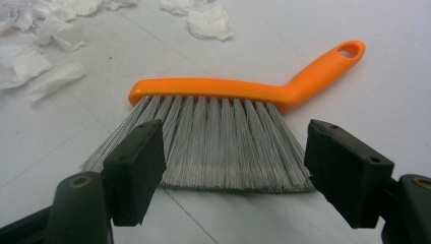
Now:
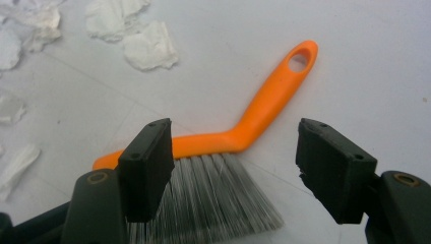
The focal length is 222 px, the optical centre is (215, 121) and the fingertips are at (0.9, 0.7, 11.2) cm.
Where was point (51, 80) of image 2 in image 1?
[115, 29]
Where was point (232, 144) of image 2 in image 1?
[281, 96]
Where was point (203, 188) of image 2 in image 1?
[241, 128]
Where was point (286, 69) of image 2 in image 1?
[335, 53]
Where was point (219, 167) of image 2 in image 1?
[261, 114]
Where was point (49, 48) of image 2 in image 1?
[123, 10]
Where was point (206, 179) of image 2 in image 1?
[246, 122]
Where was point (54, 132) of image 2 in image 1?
[103, 64]
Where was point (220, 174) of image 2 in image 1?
[261, 120]
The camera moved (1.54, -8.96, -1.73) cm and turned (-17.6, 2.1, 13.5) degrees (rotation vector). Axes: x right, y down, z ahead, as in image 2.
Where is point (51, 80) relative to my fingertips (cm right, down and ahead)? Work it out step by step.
Match in image 1: (115, 29)
Lens distortion: small
With the camera's turn undone = (115, 29) rotated by (17.6, -2.1, -13.5) degrees = (53, -33)
Parallax in y = -33 - 80 = -113 px
Pixels from centre = -33 - 121 = -154 px
Depth = (focal length * move down - pixels from centre * move ahead) / parallax = (222 * (-8.96) - (-154) * (-1.73)) / (-113) = (-1989.12 - 266.42) / (-113) = -2255.54 / (-113) = 20.0 cm
Right of the camera = (x - centre x) * depth / focal length = (51 - 215) * 20.0 / 222 = -14.8 cm
Down from the camera = (y - centre y) * depth / focal length = (80 - 121) * 20.0 / 222 = -3.7 cm
Offset = (right, down, depth) - fingertips = (-14.8, -3.7, 20.0) - (0.9, 0.7, 11.2) = (-15.7, -4.4, 8.8) cm
Between the fingers? no
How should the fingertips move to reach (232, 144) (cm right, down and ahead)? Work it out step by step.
Match in image 1: (281, 96)
Lens distortion: small
With the camera's turn undone = (281, 96) rotated by (17.6, -2.1, -13.5) degrees = (261, 8)
Parallax in y = 8 - 144 = -136 px
Pixels from centre = 8 - 121 = -113 px
Depth = (focal length * move down - pixels from centre * move ahead) / parallax = (222 * (-8.96) - (-113) * (-1.73)) / (-136) = (-1989.12 - 195.49) / (-136) = -2184.61 / (-136) = 16.1 cm
Right of the camera = (x - centre x) * depth / focal length = (232 - 215) * 16.1 / 222 = 1.2 cm
Down from the camera = (y - centre y) * depth / focal length = (144 - 121) * 16.1 / 222 = 1.7 cm
Offset = (right, down, depth) - fingertips = (1.2, 1.7, 16.1) - (0.9, 0.7, 11.2) = (0.3, 1.0, 4.9) cm
Between the fingers? no
